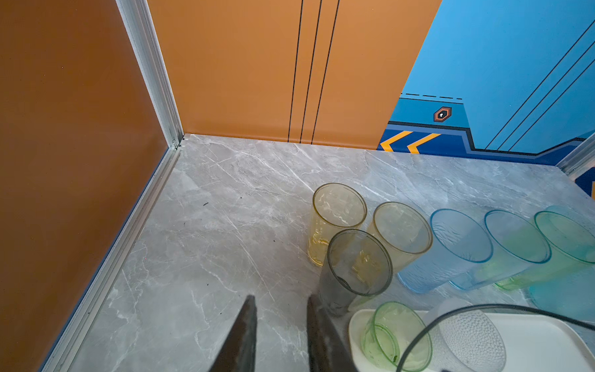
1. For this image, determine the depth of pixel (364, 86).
22.6 inches
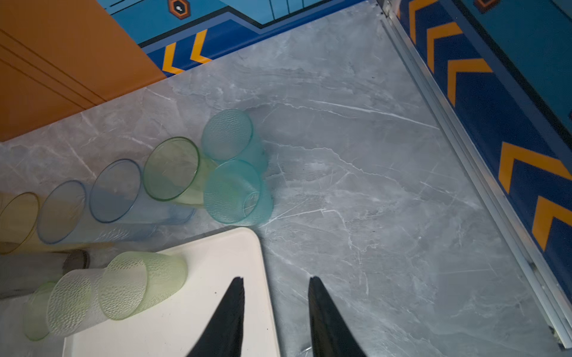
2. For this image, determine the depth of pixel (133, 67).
20.3 inches
